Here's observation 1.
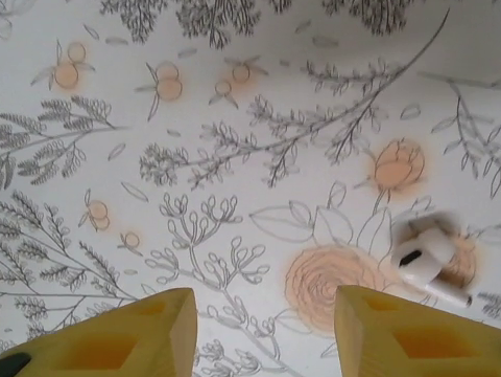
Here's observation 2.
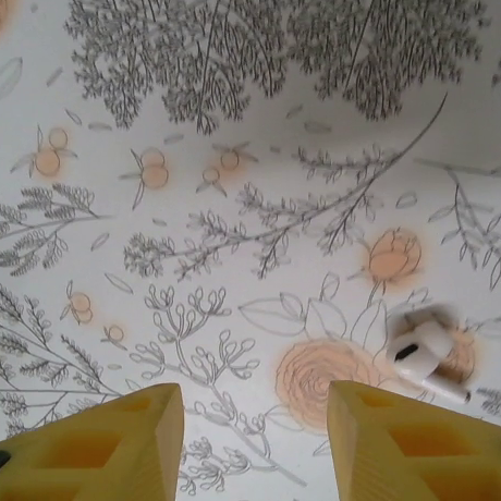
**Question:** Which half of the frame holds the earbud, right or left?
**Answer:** right

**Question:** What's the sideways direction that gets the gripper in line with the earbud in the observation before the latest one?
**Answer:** right

